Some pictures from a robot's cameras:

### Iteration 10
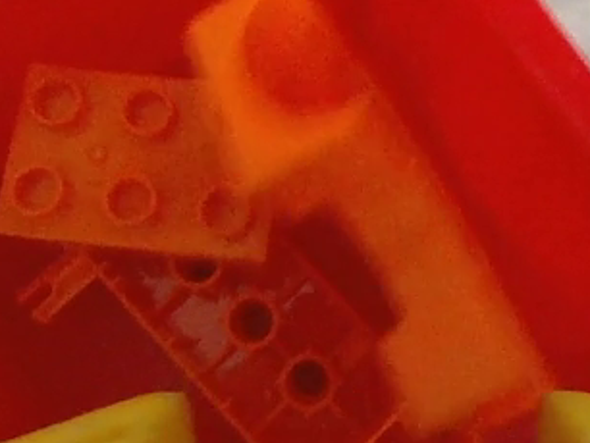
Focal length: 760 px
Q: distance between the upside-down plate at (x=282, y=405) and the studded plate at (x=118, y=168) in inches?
Approximately 2.1 inches
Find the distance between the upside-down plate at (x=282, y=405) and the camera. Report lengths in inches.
Approximately 5.7 inches

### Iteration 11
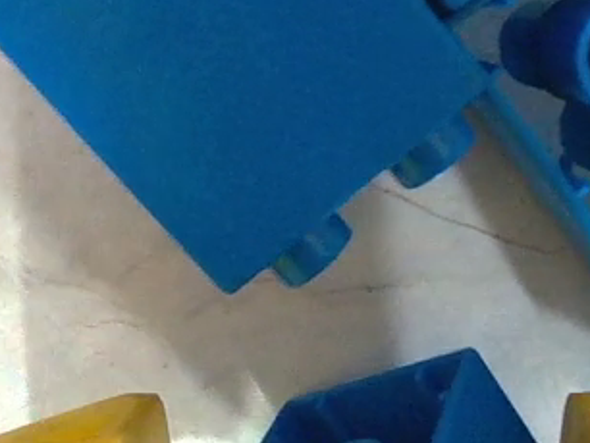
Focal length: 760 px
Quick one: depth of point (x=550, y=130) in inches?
Approximately 3.9 inches
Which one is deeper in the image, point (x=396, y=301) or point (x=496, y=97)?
Point (x=396, y=301)
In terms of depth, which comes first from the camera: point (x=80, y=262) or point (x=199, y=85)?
Point (x=199, y=85)

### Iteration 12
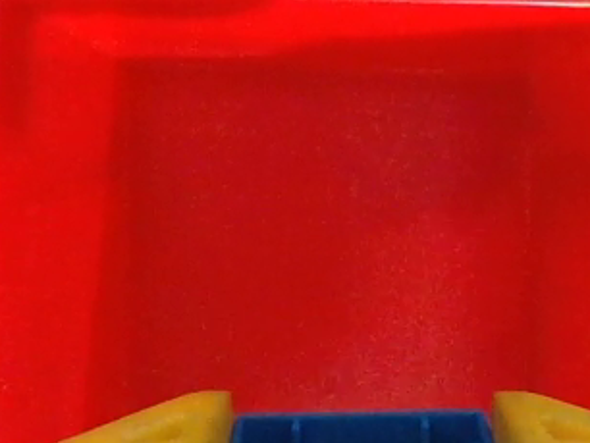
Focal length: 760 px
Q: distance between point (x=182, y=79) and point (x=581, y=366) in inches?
Approximately 4.3 inches
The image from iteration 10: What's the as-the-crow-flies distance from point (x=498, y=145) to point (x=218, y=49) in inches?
Approximately 1.9 inches
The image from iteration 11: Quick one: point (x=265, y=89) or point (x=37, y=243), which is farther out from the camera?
Point (x=37, y=243)
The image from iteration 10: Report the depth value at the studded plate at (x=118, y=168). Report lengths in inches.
Approximately 5.2 inches
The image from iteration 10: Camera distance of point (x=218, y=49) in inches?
Approximately 4.4 inches
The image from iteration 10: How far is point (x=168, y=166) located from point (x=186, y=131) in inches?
Approximately 0.3 inches
